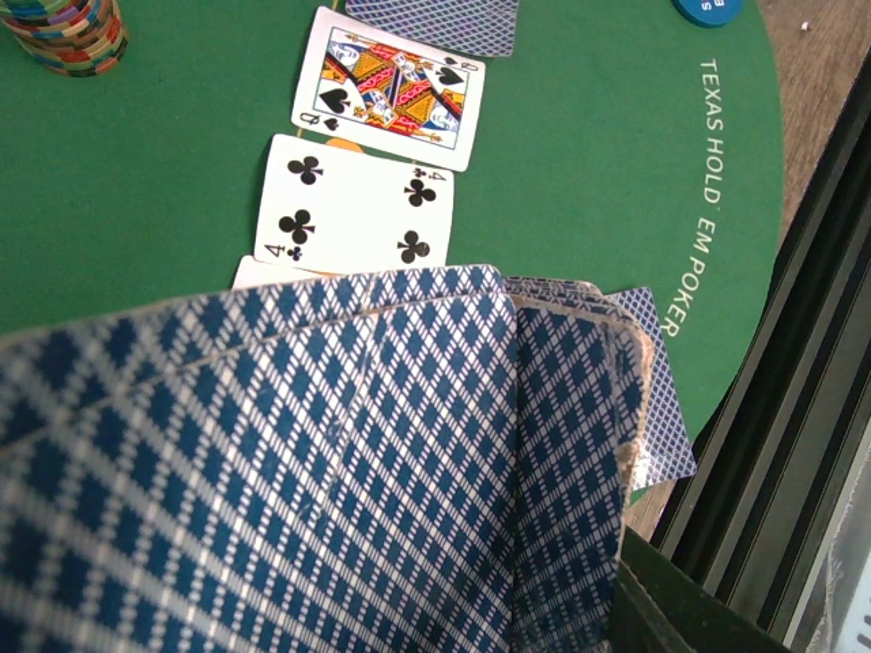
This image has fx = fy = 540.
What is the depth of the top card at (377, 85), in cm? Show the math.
Physical size ≈ 8.5 cm
Opposite edges: (303, 64), (477, 114)
Size in the image = √((477 − 303)² + (114 − 64)²) = 181 px
Distance = focal length × physical size ÷ size in the image = 540 × 8.5 ÷ 181 = 25.4 cm
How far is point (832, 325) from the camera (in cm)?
30.9
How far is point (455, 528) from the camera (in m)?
0.07
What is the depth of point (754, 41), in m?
0.31
